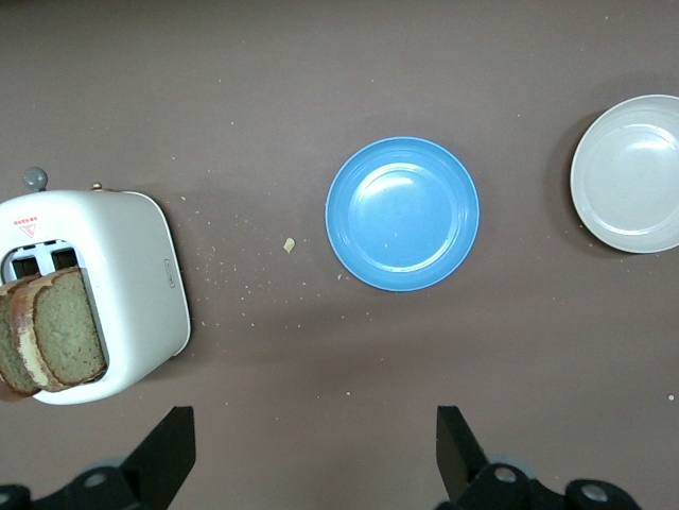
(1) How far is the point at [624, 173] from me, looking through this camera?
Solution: around 51.9 cm
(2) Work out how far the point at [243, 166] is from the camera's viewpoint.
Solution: around 55.3 cm
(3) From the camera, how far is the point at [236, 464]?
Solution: around 60.2 cm
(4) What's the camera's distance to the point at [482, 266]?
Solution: around 55.9 cm
